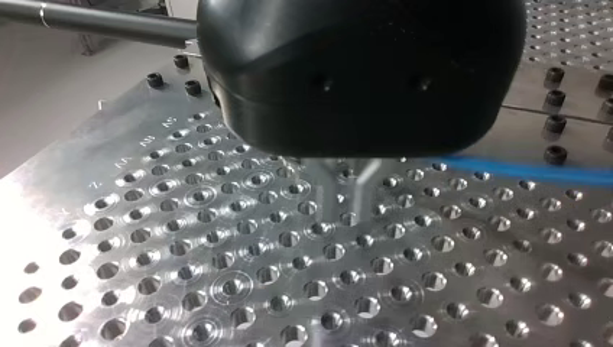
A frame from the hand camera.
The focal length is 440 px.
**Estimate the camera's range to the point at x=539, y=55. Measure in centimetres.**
30.6 centimetres

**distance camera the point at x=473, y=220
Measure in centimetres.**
18.9 centimetres

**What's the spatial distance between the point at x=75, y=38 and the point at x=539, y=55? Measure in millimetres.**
2293 millimetres

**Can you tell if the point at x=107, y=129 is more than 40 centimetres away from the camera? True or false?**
False

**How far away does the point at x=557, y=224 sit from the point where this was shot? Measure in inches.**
7.3 inches

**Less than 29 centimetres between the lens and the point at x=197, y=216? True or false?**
True

